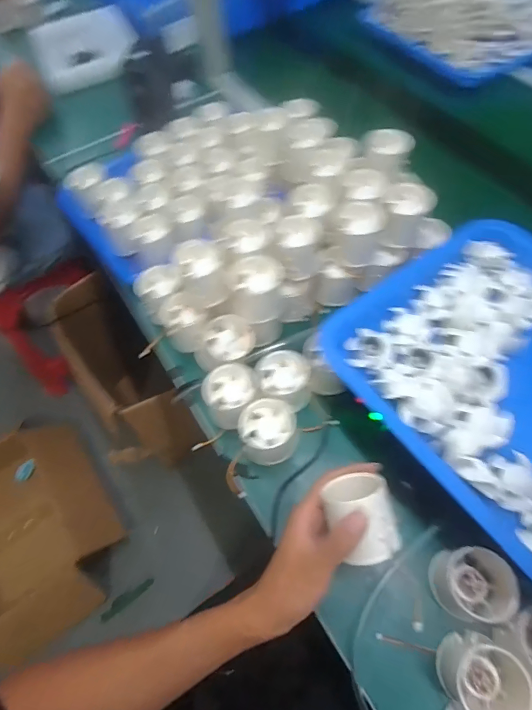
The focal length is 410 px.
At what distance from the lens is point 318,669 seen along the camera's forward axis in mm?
466

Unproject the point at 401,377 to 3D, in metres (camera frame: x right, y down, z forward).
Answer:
(0.122, 0.021, 0.371)

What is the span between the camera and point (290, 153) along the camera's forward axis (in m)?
0.572

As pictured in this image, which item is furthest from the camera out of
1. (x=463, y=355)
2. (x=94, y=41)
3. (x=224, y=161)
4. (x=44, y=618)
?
(x=44, y=618)

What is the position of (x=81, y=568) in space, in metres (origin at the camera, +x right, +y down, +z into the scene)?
(-0.453, 0.521, 1.011)

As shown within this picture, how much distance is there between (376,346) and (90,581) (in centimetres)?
98.9

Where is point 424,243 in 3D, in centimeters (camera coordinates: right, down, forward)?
(19.4, -13.6, 50.5)

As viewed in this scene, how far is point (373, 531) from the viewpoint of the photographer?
31.0cm

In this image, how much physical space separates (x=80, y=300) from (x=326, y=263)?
28.49 inches

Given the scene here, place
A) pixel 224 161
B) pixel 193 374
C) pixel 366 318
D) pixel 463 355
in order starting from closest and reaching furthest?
1. pixel 463 355
2. pixel 366 318
3. pixel 193 374
4. pixel 224 161

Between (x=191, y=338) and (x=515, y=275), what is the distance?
1.167 ft

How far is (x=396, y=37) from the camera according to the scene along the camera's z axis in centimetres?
81.2

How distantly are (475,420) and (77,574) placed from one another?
3.384 ft

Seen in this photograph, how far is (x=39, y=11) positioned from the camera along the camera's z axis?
0.992 metres

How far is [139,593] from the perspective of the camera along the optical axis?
3.354 ft

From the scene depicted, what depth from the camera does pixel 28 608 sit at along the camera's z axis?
0.970m

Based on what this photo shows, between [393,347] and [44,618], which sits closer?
[393,347]

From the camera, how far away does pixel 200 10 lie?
0.771 metres

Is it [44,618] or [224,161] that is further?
[44,618]

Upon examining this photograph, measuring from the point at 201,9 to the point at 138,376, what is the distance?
93.4cm

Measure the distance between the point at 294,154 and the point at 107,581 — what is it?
3.421 feet

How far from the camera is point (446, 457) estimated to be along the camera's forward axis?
33.1 cm
